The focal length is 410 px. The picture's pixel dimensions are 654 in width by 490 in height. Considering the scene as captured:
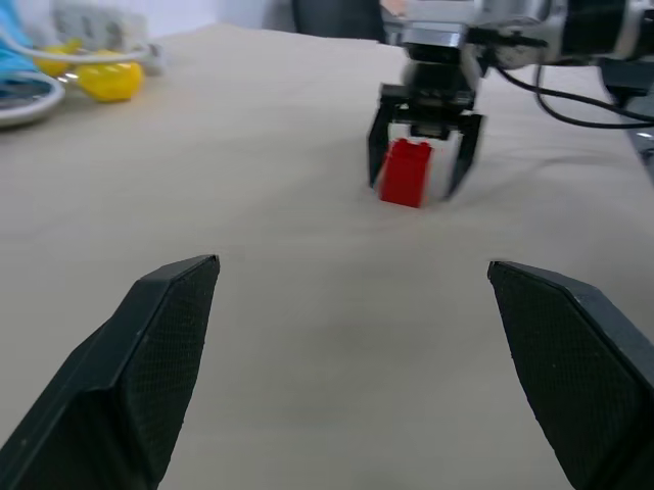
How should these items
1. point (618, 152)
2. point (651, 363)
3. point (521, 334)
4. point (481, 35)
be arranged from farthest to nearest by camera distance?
point (618, 152) > point (481, 35) > point (521, 334) > point (651, 363)

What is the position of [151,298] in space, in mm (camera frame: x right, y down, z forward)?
(-31, 9, 70)

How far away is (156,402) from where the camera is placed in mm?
66

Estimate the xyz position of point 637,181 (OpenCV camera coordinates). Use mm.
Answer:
(283, -60, 363)

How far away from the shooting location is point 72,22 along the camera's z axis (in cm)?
52.5

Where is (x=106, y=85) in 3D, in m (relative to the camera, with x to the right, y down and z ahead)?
(-0.258, -0.190, 0.465)

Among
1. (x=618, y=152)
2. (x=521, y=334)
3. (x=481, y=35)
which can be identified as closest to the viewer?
(x=521, y=334)

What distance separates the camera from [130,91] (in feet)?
1.61

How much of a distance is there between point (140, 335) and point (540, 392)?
0.242 ft

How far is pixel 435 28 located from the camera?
0.913ft

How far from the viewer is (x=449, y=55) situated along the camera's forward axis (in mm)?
285

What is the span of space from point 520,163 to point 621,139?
0.17 m

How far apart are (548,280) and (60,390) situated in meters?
0.09

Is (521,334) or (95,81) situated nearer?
(521,334)

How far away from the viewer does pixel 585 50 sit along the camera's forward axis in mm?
318

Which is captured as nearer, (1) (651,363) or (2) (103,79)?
(1) (651,363)

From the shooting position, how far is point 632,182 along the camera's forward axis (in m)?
0.36

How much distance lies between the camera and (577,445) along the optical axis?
2.63 inches

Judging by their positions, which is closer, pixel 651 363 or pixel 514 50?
pixel 651 363

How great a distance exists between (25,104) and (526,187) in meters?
0.50

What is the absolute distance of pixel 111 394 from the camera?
5.6 cm

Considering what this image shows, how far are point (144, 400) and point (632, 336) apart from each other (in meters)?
0.08

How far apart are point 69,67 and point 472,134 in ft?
1.48
